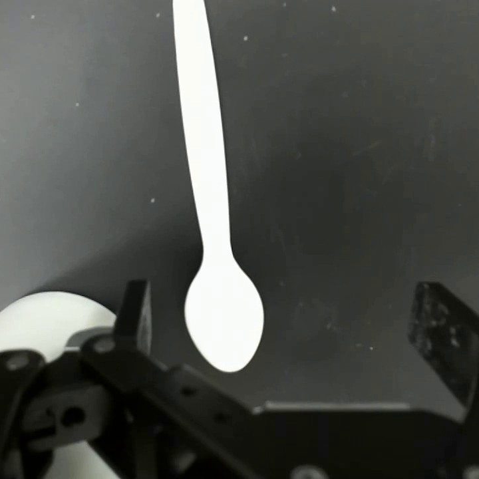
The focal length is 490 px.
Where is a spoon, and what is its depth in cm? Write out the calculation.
Position in the image: (208, 166)
Opposite edges: (214, 55), (226, 372)
Span in the image = sqrt((226 - 214)^2 + (372 - 55)^2) = 317 px
Real span: about 12.7 cm
Distance = focal length * real span / span in the image = 490 * 12.7 / 317 = 19.6 cm
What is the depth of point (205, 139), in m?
0.18
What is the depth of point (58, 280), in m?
0.20
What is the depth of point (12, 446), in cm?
8.6
